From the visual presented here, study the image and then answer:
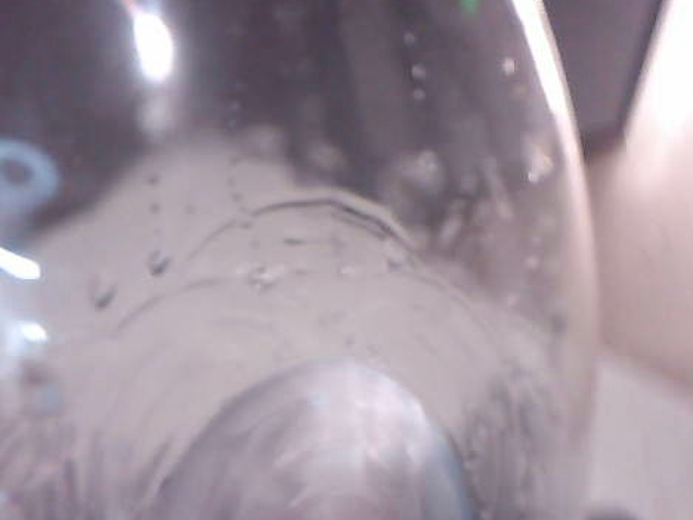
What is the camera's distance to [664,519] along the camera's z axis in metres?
0.29

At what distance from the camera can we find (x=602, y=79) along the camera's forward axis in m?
2.10

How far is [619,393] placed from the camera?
13.55 inches

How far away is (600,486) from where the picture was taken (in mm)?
299

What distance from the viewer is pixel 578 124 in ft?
7.03

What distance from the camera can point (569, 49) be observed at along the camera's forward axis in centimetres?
190.2

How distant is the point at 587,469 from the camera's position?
0.31 meters
